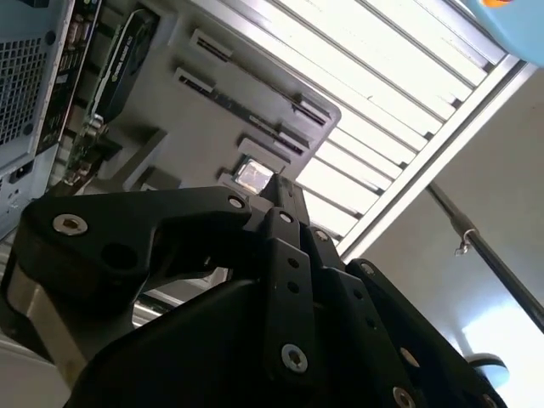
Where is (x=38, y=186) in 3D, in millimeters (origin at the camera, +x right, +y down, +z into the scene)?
(-268, -19, 383)

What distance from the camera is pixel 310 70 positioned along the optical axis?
32.4cm

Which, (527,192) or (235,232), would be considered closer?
(235,232)

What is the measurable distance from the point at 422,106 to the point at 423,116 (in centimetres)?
1.1

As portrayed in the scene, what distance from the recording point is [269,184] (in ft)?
0.52

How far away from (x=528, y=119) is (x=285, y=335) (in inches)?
53.64

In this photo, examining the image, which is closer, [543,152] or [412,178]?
[412,178]

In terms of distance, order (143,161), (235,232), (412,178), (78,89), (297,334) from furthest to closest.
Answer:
(412,178)
(78,89)
(143,161)
(235,232)
(297,334)

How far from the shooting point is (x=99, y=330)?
0.214 feet

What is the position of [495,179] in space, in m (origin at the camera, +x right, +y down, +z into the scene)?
(0.811, -0.086, 1.208)

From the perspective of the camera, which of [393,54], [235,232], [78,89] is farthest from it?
[78,89]

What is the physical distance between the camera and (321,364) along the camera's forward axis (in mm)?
64

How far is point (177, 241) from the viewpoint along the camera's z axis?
96 mm

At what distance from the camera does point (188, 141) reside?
0.36 m

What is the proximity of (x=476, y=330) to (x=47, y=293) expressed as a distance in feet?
6.62

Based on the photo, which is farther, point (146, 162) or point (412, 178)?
point (412, 178)

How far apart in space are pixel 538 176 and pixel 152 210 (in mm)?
1492

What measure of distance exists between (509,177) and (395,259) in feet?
1.71

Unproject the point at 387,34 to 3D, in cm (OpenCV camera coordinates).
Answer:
(10.6, -15.6, 30.7)

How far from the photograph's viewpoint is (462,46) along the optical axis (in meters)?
0.31

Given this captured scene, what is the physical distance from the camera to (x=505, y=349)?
68.63 inches

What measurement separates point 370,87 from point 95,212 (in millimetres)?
313

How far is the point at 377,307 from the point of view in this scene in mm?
104
